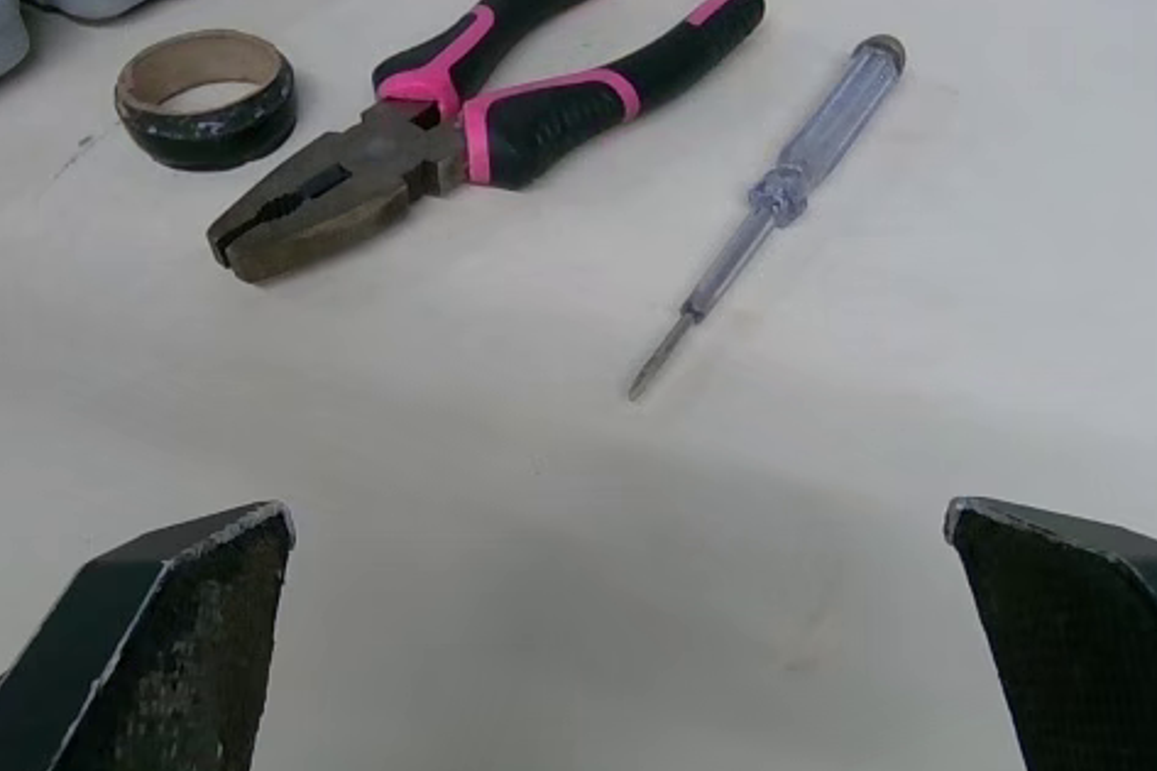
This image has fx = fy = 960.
**Suppose the image were accidentally flipped top-to-bottom. On which side of centre would the tape roll then be, left or right? Answer in JSON.**
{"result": "left"}

**If you cut the picture in two and binned the half without the tape roll, which half, left or right, did you bin? Answer in JSON.**
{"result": "right"}

